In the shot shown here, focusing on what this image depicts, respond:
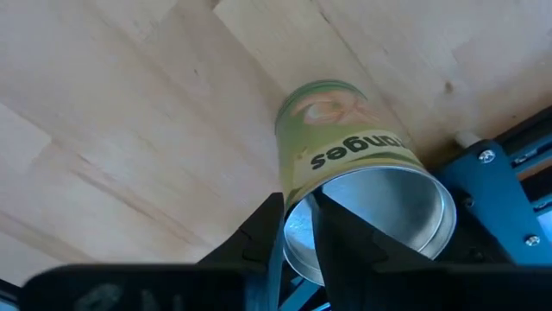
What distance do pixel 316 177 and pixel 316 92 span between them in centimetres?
7.8

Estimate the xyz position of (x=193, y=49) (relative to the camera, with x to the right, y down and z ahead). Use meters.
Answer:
(-0.048, -0.061, 0.164)

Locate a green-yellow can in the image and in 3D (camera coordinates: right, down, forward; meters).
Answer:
[346, 148], at (0.026, -0.002, 0.104)

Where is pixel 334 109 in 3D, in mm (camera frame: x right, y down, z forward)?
(28, -21, 134)

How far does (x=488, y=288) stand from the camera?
0.03 metres

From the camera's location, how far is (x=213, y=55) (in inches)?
6.53

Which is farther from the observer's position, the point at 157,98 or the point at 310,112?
the point at 157,98

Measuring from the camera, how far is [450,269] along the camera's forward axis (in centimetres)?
4.0

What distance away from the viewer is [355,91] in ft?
0.55

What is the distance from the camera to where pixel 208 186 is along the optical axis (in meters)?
0.22

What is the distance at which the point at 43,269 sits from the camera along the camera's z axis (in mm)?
269

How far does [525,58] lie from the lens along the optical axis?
16.9 centimetres

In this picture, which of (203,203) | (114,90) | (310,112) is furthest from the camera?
(203,203)

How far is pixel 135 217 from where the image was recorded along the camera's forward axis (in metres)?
0.23

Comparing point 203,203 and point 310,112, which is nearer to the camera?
point 310,112

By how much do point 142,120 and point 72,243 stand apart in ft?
0.50

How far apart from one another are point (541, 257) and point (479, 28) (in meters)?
0.19

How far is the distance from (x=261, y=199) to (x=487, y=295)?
19.5cm
